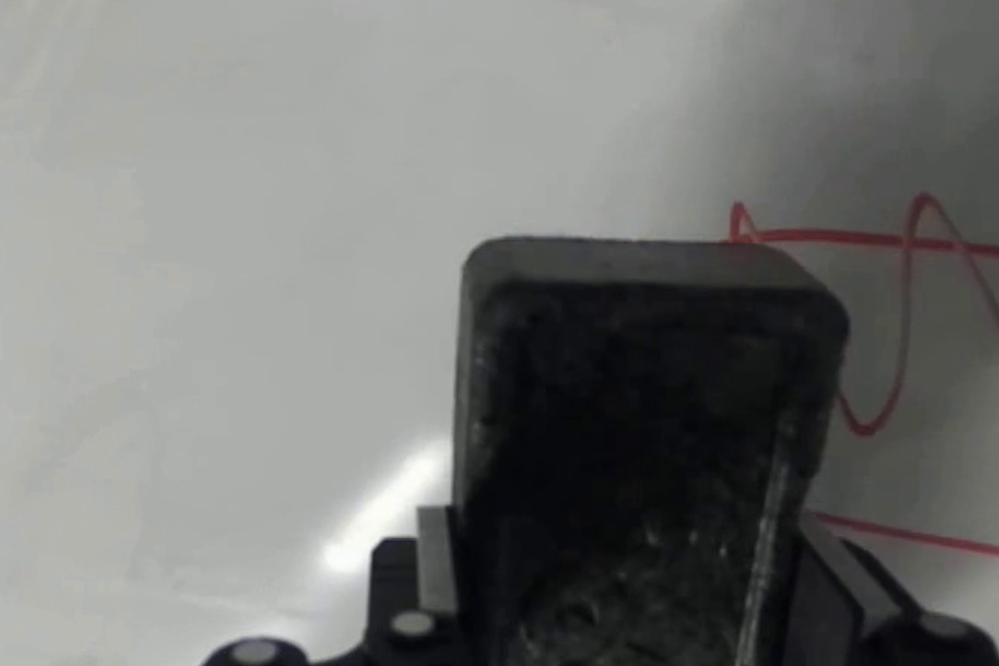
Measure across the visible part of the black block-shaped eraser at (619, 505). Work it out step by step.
Actual size ≈ 4.9 cm
Opposite edges: (452, 482), (792, 530)
Size in pixels = √((792 − 452)² + (530 − 482)²) = 343 px
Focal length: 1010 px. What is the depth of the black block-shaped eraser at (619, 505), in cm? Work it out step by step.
Distance from the camera = focal length × actual size ÷ size in pixels = 1010 × 4.9 ÷ 343 = 14.4 cm
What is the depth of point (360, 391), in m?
0.23
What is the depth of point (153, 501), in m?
0.25
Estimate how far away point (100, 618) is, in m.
0.26
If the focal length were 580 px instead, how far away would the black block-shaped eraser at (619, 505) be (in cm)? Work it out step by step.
Distance from the camera = focal length × actual size ÷ size in pixels = 580 × 4.9 ÷ 343 = 8.3 cm
